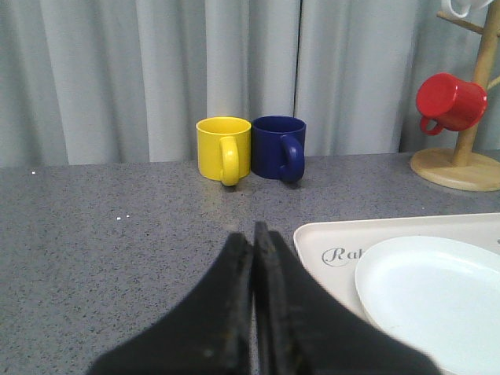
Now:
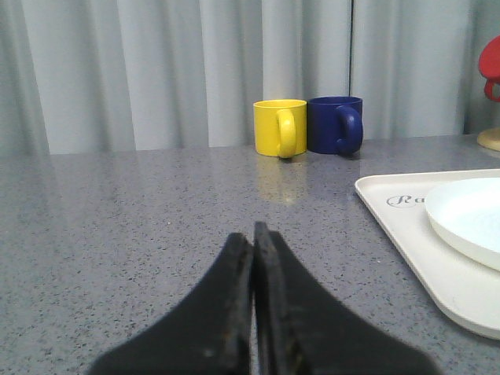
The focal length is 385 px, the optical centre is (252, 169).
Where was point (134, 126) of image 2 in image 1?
[65, 140]
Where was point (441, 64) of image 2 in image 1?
[382, 87]
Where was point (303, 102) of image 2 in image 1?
[248, 125]
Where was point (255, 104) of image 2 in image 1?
[198, 126]
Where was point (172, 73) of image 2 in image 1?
[107, 83]
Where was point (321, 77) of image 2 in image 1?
[267, 94]
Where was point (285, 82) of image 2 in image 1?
[230, 97]
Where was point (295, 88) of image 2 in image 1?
[241, 103]
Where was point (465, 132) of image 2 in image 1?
[400, 150]
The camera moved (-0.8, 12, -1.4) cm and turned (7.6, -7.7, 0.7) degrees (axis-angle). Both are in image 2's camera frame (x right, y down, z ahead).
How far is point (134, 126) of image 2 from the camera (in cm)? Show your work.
In image 1: (65, 140)
Lens distortion: small
With the camera's turn undone = (65, 140) rotated by (-7.6, 7.7, -0.7) degrees = (126, 193)
Parallax in y = 193 - 126 = 67 px
Pixels from centre = 193 - 169 = 24 px
Depth = (focal length × move down - pixels from centre × move ahead) / parallax = (385 × 12 - 24 × (-1.4)) / 67 = (4620 - (-33.6)) / 67 = 4653.6 / 67 = 69.5 cm
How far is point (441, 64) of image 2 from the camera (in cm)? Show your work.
In image 1: (382, 87)
Lens distortion: small
With the camera's turn undone = (382, 87) rotated by (-7.6, 7.7, -0.7) degrees = (439, 134)
Parallax in y = 134 - 64 = 70 px
Pixels from centre = 134 - 169 = -35 px
Depth = (focal length × move down - pixels from centre × move ahead) / parallax = (385 × 12 - (-35) × (-1.4)) / 70 = (4620 - 49) / 70 = 4571 / 70 = 65.3 cm
